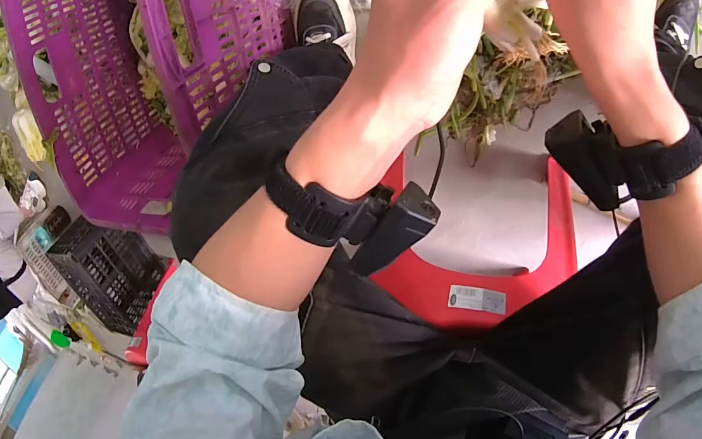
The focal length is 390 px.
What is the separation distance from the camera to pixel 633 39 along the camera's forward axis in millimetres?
138

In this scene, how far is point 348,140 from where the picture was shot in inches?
7.94

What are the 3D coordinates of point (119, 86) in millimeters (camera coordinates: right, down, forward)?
(-554, -285, 756)

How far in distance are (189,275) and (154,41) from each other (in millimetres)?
296

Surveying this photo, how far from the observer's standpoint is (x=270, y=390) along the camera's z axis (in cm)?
26.9

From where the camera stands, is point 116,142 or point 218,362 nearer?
point 218,362

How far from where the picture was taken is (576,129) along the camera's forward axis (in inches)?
8.32

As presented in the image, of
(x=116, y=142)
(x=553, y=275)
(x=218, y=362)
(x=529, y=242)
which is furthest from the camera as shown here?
(x=529, y=242)

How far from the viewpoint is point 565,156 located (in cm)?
22.0

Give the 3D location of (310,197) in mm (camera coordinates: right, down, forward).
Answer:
(-23, -12, 220)

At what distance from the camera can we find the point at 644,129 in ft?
0.517

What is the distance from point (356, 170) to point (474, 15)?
10.4cm

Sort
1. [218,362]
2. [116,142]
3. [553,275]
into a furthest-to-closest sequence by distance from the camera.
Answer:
[116,142]
[553,275]
[218,362]

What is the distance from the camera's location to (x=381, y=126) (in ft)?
0.644

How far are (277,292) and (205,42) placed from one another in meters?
0.398

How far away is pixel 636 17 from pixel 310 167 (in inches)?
7.53

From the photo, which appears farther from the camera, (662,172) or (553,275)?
(553,275)

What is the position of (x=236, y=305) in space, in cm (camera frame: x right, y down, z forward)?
(-7.7, 5.8, 24.9)

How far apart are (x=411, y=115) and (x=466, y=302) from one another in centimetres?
34.0

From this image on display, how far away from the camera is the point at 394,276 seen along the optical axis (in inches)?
20.23

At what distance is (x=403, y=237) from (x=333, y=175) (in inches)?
2.52

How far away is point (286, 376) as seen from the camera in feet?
0.949
